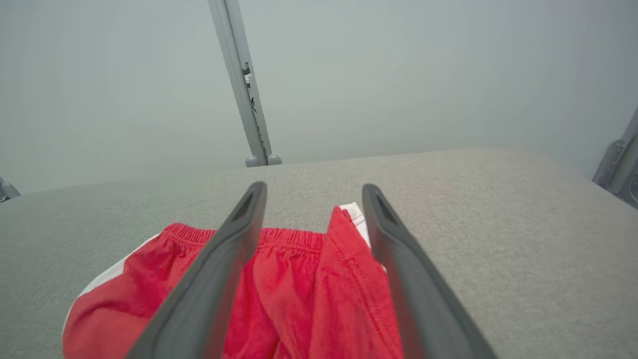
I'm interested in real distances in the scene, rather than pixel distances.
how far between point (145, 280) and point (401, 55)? 24 in.
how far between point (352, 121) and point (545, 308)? 22 in.
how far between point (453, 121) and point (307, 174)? 19 in.
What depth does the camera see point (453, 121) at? 25 in.
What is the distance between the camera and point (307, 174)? 15 in.
